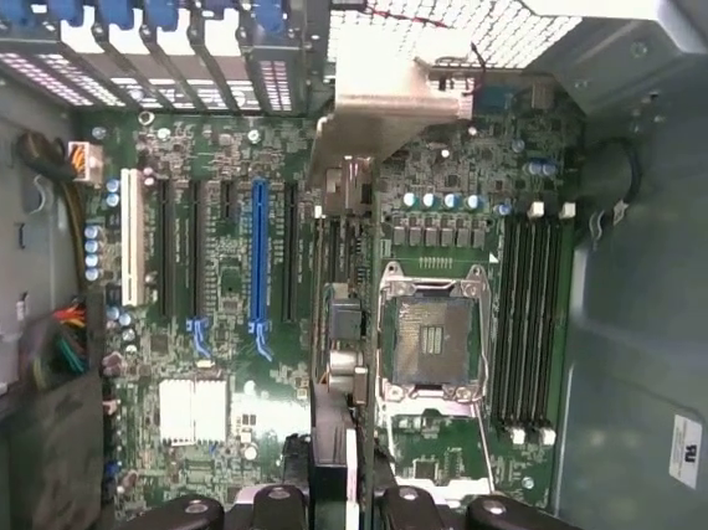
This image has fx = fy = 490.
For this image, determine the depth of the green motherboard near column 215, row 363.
I'd say 32.7 cm.

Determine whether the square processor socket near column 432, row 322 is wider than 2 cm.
yes

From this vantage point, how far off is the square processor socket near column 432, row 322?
Close to 32.3 cm.

